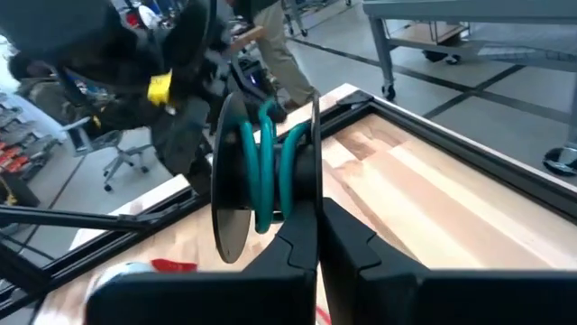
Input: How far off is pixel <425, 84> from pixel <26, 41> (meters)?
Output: Around 2.374 meters
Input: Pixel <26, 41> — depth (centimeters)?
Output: Around 16.8 centimeters
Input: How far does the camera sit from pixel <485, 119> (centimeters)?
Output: Around 162.2 centimeters
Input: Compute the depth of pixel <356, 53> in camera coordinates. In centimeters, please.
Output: Around 323.8 centimeters
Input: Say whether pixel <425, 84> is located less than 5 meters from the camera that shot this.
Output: Yes
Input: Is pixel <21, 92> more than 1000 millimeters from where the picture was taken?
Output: Yes
